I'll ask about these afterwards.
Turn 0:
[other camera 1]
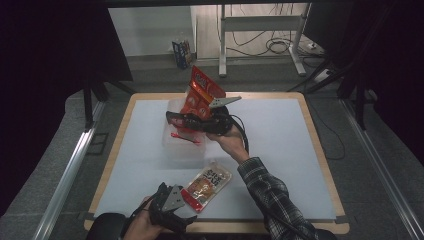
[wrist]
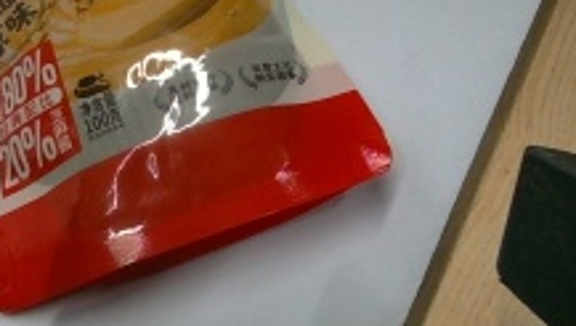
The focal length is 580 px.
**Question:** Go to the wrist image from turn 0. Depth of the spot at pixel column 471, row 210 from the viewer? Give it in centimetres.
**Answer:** approx. 13.4 cm

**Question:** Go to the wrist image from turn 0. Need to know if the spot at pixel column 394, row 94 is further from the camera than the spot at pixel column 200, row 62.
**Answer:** yes

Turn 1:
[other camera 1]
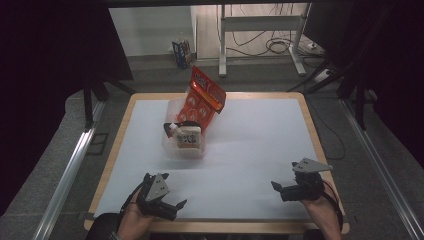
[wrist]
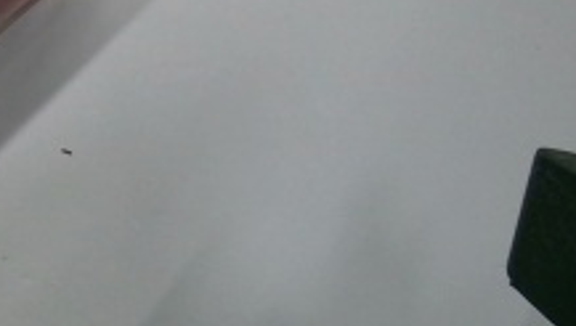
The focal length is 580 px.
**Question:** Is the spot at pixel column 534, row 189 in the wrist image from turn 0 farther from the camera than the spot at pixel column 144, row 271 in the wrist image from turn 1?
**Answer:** no

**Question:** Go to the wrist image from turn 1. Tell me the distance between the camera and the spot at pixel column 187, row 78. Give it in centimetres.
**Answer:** approx. 17.9 cm

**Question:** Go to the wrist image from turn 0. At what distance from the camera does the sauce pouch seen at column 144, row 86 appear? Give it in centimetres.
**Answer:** approx. 11.7 cm

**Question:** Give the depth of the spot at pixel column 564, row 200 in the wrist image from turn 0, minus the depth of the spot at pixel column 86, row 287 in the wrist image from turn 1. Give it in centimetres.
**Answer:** -5.5 cm

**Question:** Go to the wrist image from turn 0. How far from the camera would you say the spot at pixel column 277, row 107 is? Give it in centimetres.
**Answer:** approx. 12.1 cm

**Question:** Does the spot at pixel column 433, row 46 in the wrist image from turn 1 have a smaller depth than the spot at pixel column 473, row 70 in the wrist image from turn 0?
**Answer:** no

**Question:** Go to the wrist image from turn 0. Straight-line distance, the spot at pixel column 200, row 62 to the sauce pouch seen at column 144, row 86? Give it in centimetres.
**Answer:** approx. 1.3 cm

